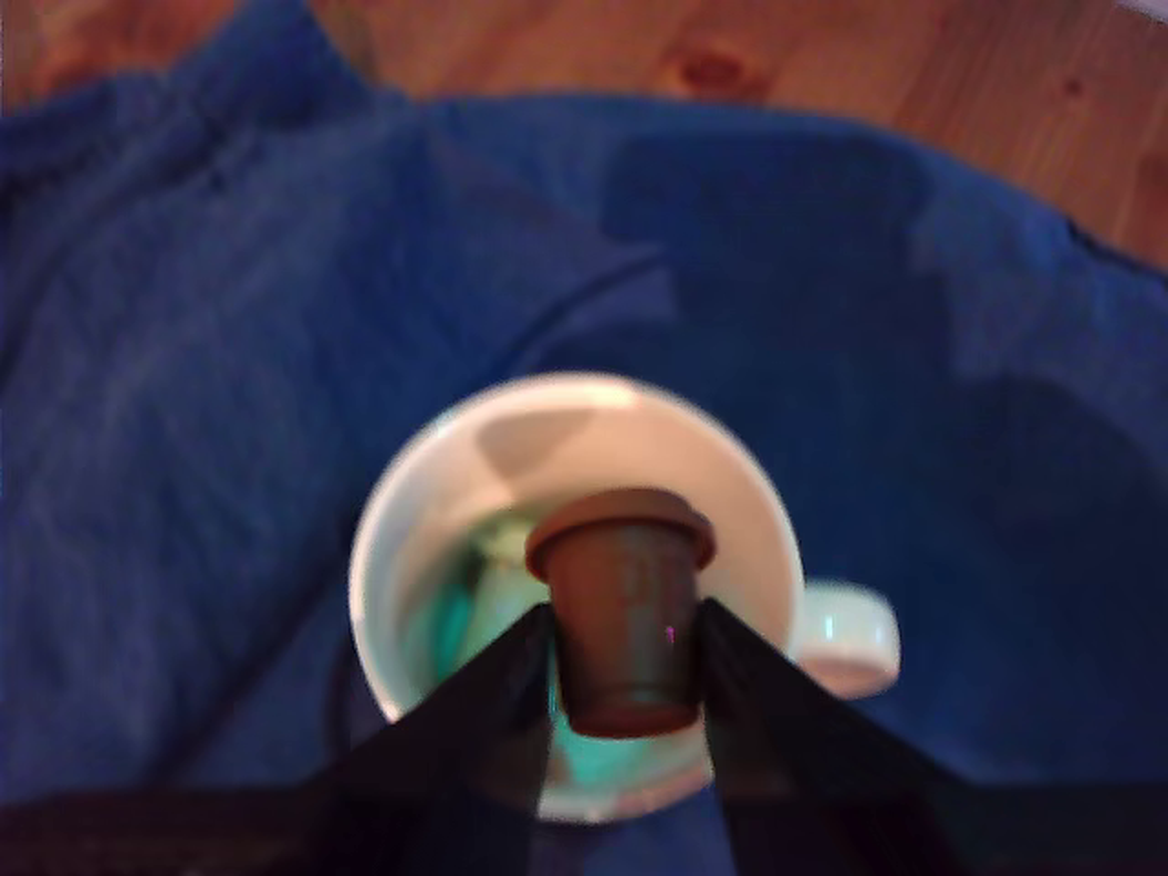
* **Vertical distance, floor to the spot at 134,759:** 3.8cm
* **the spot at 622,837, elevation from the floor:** 0.0cm
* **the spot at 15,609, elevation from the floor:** 4.0cm
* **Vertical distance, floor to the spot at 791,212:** 3.0cm
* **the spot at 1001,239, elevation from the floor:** 3.6cm
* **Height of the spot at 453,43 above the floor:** 0.0cm
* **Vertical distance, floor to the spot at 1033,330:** 2.9cm
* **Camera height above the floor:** 21.5cm
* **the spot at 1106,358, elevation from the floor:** 3.0cm
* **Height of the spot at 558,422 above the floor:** 7.0cm
